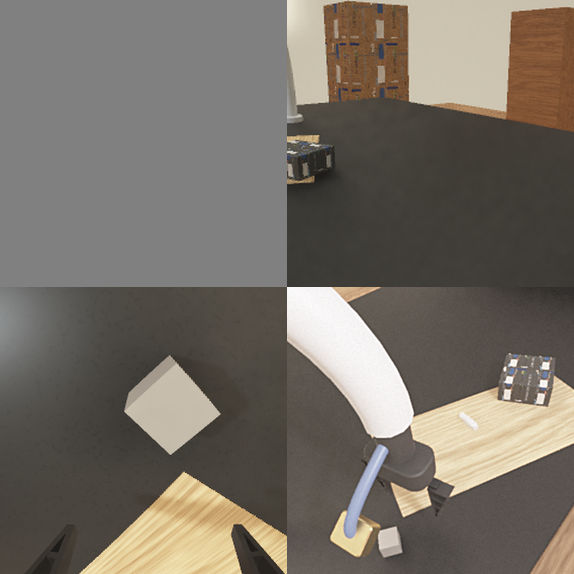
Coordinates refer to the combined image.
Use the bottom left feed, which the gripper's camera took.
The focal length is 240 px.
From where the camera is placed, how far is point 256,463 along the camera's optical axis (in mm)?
142

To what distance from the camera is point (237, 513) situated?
159 mm

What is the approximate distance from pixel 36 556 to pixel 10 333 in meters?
0.187

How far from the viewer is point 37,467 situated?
14.4cm

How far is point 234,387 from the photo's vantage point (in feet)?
0.400

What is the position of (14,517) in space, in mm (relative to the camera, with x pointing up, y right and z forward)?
(-69, -105, 166)

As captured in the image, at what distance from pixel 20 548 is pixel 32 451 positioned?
11.3 cm

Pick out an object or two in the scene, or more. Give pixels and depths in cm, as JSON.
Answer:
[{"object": "cube", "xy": [170, 405], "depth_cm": 9.7}]

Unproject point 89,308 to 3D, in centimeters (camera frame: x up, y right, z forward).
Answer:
(6.0, -2.7, 10.6)

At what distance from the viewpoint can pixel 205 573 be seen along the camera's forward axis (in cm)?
19.3

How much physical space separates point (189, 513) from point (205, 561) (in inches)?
2.58

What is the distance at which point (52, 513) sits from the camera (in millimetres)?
162

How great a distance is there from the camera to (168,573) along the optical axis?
191 mm

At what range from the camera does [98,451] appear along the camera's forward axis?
139 millimetres
